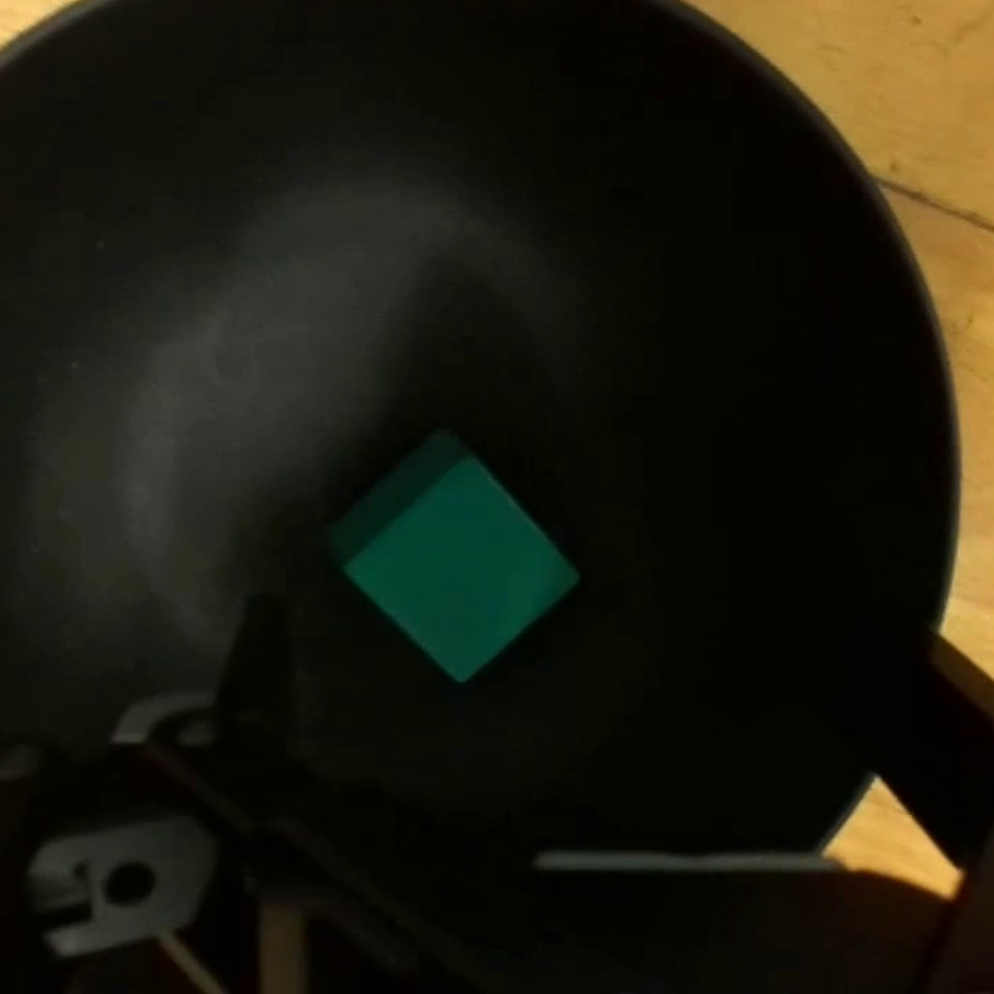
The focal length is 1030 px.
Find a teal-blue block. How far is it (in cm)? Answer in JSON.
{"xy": [446, 555], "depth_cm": 18.2}
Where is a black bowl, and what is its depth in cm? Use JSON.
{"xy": [291, 227], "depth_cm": 18.8}
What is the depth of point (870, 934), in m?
0.087
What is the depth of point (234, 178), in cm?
17.4
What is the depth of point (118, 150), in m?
0.153
